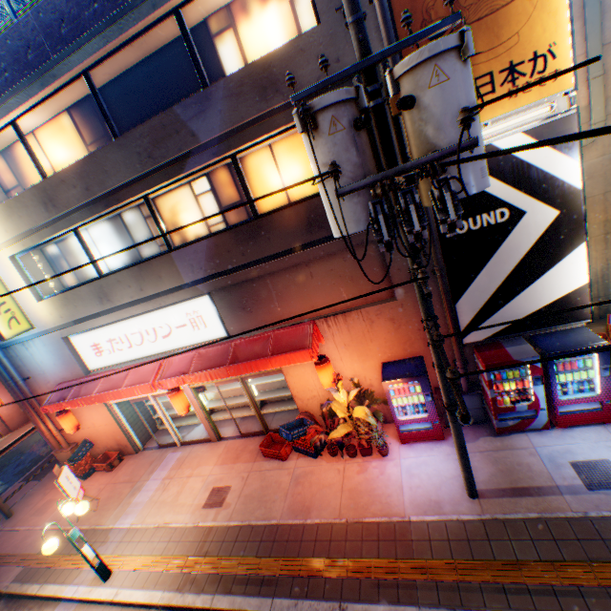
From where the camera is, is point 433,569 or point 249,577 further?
point 249,577

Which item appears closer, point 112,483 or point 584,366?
point 584,366

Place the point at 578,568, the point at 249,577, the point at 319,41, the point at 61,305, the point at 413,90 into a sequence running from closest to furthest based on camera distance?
the point at 413,90 < the point at 578,568 < the point at 319,41 < the point at 249,577 < the point at 61,305

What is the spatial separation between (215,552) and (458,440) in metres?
6.21

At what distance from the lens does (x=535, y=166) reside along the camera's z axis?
5945mm

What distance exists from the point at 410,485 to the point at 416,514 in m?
0.68

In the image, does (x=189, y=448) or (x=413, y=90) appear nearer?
(x=413, y=90)

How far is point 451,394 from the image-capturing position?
563 cm

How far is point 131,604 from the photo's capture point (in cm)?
696

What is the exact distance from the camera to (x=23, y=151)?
947 cm

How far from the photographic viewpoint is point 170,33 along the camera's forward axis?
7.23m

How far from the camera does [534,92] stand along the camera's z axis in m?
5.54

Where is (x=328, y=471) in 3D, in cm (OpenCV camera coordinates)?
(64, 450, 830)

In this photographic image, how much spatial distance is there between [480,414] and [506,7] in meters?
8.46

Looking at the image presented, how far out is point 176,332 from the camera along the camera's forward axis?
388 inches

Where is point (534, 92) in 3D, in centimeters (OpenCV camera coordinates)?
(415, -387, 554)

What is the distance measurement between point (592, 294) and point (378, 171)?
10083 mm

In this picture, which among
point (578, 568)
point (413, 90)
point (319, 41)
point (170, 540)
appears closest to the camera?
point (413, 90)

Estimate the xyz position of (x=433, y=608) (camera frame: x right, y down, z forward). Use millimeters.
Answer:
(2120, 5004, 5043)

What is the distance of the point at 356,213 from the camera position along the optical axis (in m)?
3.90

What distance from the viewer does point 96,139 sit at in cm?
884

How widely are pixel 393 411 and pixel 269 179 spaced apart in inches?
274

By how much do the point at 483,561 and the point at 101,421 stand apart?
13.0 m
